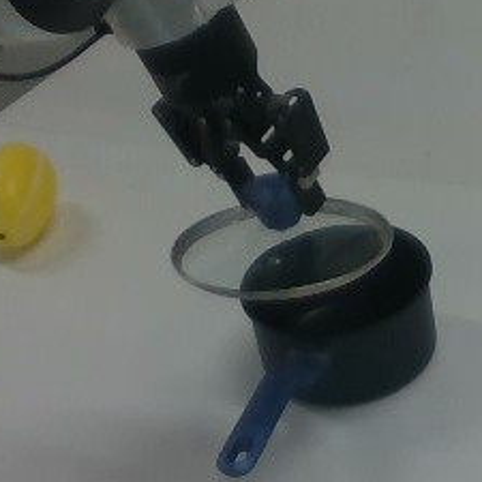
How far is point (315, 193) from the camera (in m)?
0.95
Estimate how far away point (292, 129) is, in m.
0.90
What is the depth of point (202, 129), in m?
0.94
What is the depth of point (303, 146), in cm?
90.7
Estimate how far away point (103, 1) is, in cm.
76.6
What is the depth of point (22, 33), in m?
0.76
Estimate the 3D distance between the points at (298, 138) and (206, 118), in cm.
7.6
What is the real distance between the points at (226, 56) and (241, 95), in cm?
3.3
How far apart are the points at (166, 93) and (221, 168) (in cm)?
9.8
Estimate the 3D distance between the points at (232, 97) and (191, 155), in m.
0.10
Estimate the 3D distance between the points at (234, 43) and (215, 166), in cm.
12.6
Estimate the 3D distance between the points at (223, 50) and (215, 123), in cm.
7.7
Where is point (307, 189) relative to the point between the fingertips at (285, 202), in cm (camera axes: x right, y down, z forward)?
1.9, -0.8, -4.2
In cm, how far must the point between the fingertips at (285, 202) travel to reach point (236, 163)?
4.8
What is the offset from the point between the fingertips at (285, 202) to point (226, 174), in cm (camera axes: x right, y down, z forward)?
-4.5, -2.1, -0.6
